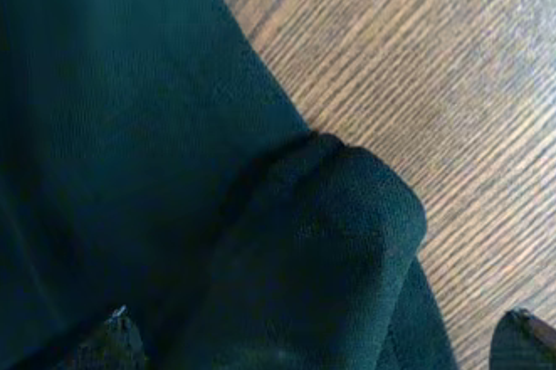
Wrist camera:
### In this image, is the dark fabric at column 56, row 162 less than 6.5 in from the tips of the fingers? Reply YES or NO.
YES

